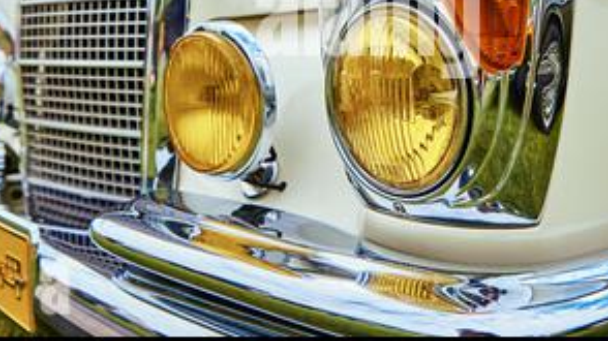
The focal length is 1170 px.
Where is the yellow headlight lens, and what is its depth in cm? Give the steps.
Position in the image: (398, 100)
Edge pixels: (381, 7), (416, 191)
Span in pixels = √((416 - 381)² + (191 - 7)²) = 187 px
True span ≈ 19.3 cm
Depth = focal length · true span / span in pixels = 1170 · 19.3 / 187 = 120.8 cm
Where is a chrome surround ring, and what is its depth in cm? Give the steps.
Position in the image: (456, 73)
Edge pixels: (393, 197), (416, 5)
Span in pixels = √((416 - 393)² + (197 - 5)²) = 193 px
True span ≈ 19.4 cm
Depth = focal length · true span / span in pixels = 1170 · 19.4 / 193 = 117.6 cm
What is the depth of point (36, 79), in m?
1.89
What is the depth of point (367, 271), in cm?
120.3
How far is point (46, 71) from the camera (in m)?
1.86
